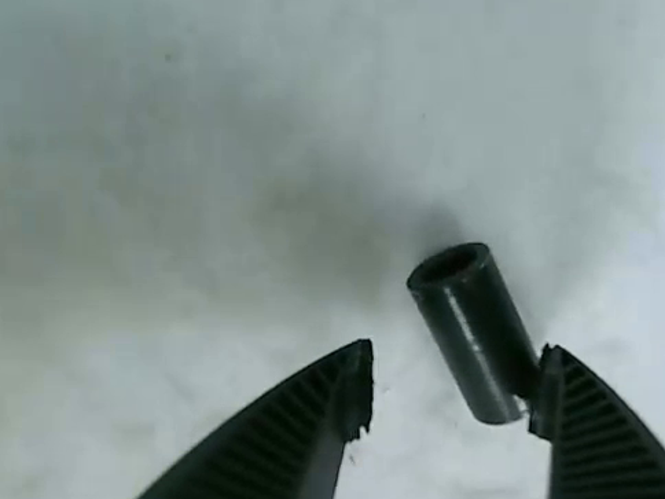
the black sleeve @ <470, 325> width estimate:
1.6 cm
the black sleeve @ <470, 325> longest visible dimension:
3.5 cm
estimated depth of the black sleeve @ <470, 325>:
11.3 cm
